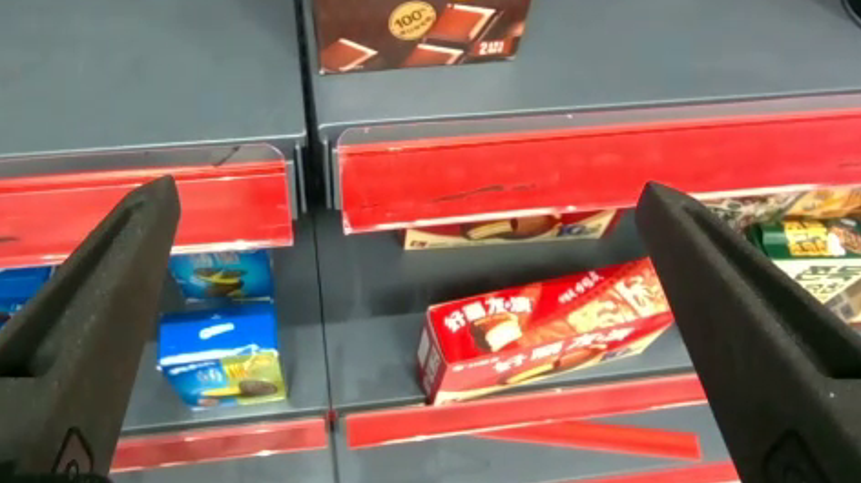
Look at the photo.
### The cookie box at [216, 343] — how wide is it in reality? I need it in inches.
~3.9 inches.

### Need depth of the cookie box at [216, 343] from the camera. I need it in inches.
~20.3 inches.

